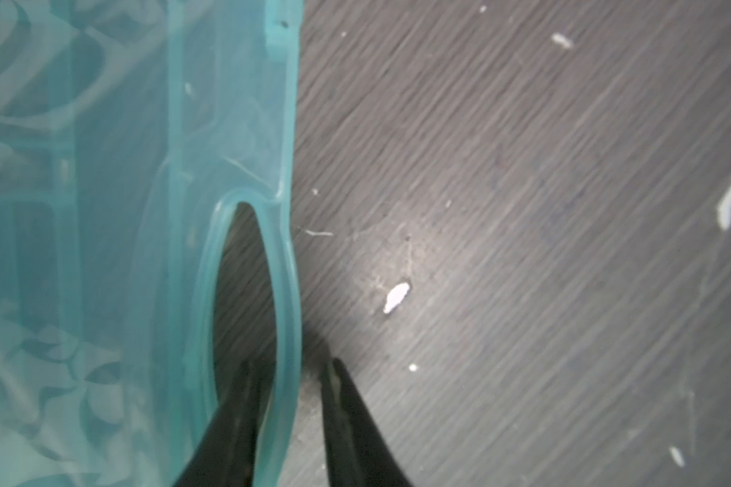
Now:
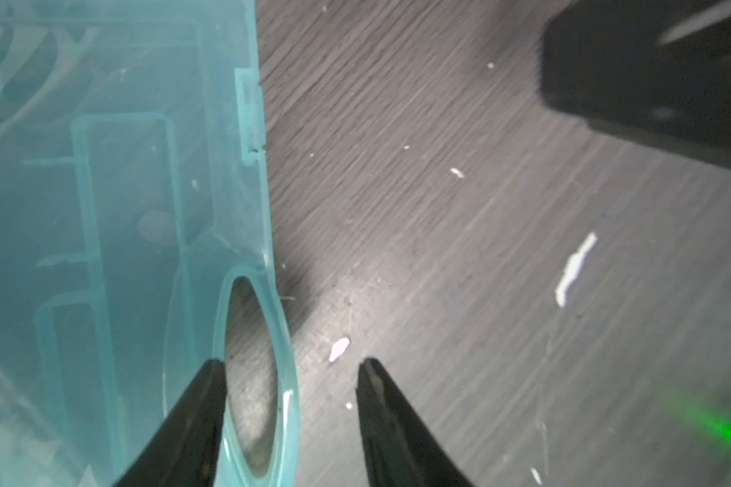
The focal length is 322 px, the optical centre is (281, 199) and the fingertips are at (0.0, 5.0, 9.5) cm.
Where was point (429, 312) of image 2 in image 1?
[522, 245]
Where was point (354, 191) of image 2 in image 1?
[407, 81]
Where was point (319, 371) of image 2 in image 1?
[372, 325]
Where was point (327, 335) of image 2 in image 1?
[380, 279]
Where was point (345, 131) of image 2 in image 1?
out of view
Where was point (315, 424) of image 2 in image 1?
[370, 389]
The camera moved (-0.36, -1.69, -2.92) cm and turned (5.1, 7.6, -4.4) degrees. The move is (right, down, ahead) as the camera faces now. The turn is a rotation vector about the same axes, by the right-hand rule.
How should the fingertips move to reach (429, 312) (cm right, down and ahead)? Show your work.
Same point in image 1: (522, 245)
Lens distortion: small
Corrected for the turn = (522, 245) rotated by (-5.1, -7.6, 4.4) degrees = (460, 285)
Disparity in x = 460 - 429 = 31 px
Pixels from centre = 460 - 281 = 179 px
Depth = (focal length × move right - pixels from centre × move ahead) / disparity = (322 × (-0.36) - 179 × (-2.92)) / 31 = (-115.92 - (-522.68)) / 31 = 406.76 / 31 = 13.1 cm
Right of the camera ≈ 6.0 cm
Down from the camera ≈ 4.3 cm
From the fingertips = (right, down, depth) - fingertips = (6.0, 4.3, 13.1) - (0.0, 5.0, 9.5) = (6.0, -0.7, 3.6) cm
If I closed now, would that point be between the fingertips? no
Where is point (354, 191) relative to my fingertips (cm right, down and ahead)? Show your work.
Same point in image 1: (407, 81)
Lens distortion: small
Corrected for the turn = (407, 81) rotated by (-5.1, -7.6, 4.4) degrees = (364, 124)
Disparity in y = 124 - 191 = -67 px
Pixels from centre = 124 - 199 = -75 px
Depth = (focal length × move down - pixels from centre × move ahead) / disparity = (322 × (-1.69) - (-75) × (-2.92)) / (-67) = (-544.18 - 219) / (-67) = -763.18 / (-67) = 11.4 cm
Right of the camera = (x - centre x) × depth / focal length = (354 - 281) × 11.4 / 322 = 2.6 cm
Down from the camera = (y - centre y) × depth / focal length = (191 - 199) × 11.4 / 322 = -0.3 cm
From the fingertips = (right, down, depth) - fingertips = (2.6, -0.3, 11.4) - (0.0, 5.0, 9.5) = (2.6, -5.3, 1.9) cm
If I closed now, would that point be between the fingertips? no
